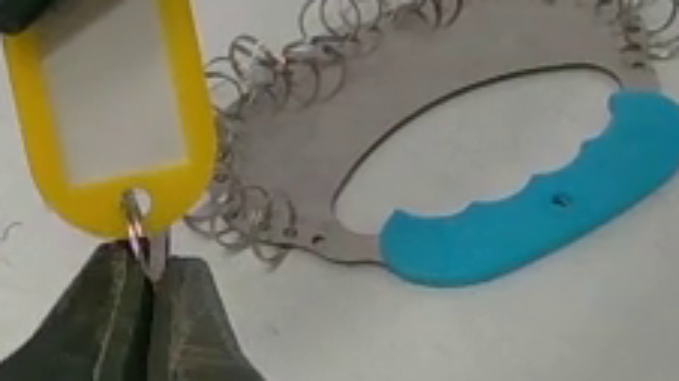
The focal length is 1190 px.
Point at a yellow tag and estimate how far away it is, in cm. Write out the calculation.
Location: (112, 76)
Endpoints: (15, 106), (204, 67)
Size in pixels = √((204 - 15)² + (106 - 67)²) = 193 px
True size ≈ 2.2 cm
Distance = focal length · true size / size in pixels = 1190 · 2.2 / 193 = 13.6 cm
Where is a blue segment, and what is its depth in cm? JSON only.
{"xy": [458, 250], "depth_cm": 36.7}
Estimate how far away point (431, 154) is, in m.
0.400
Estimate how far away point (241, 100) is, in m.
0.425
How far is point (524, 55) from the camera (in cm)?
42.6
